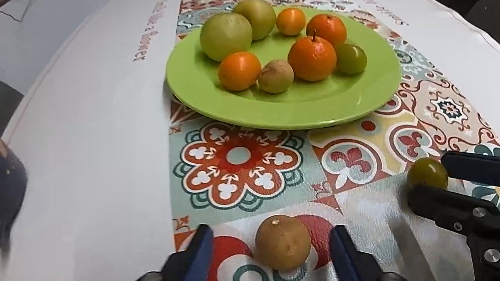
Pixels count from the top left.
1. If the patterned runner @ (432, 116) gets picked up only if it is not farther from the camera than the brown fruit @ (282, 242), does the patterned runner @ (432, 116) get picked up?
No
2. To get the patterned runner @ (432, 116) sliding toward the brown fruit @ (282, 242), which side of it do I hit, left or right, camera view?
Right
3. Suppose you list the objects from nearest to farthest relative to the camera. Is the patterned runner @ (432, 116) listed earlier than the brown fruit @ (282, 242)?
No
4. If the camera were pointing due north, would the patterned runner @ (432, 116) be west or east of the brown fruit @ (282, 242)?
East
